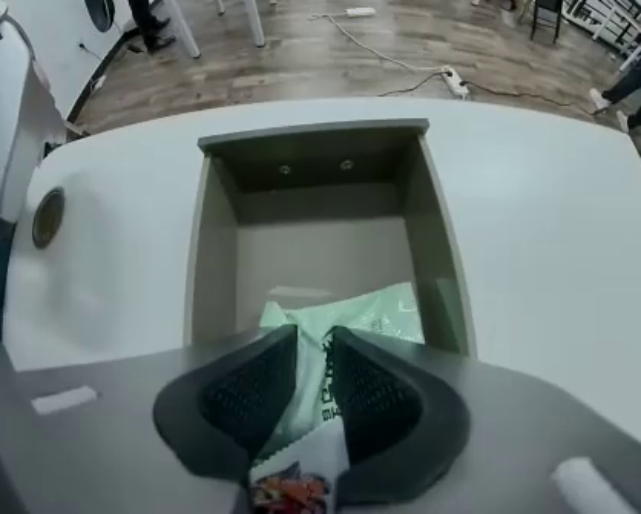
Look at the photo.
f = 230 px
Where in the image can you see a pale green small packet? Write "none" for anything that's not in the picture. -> (353,316)
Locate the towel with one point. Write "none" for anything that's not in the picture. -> none
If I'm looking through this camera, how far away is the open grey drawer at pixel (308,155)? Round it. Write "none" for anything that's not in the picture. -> Approx. 11 centimetres.
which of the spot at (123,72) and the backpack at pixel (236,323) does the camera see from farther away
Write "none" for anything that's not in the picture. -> none
